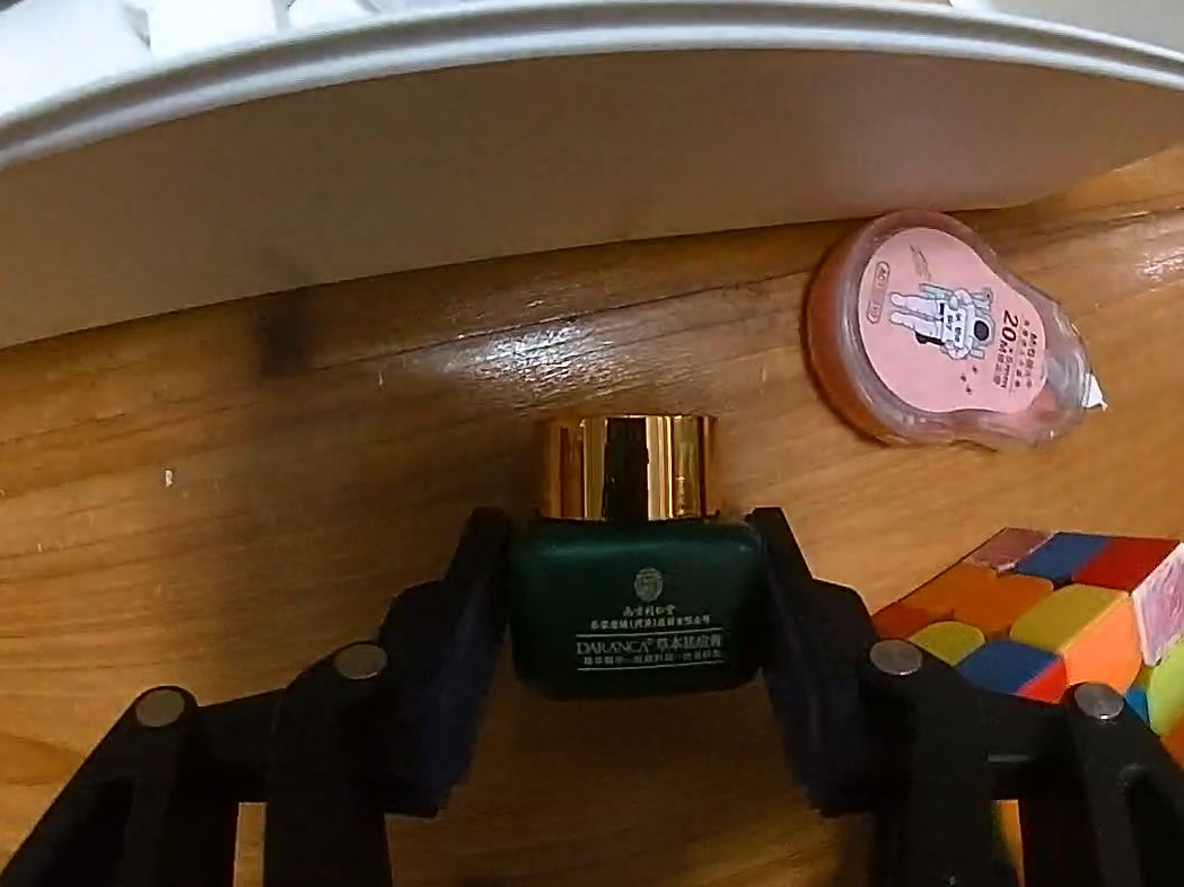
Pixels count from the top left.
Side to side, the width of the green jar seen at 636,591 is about 3.4cm.
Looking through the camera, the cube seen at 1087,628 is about 8.5cm away.
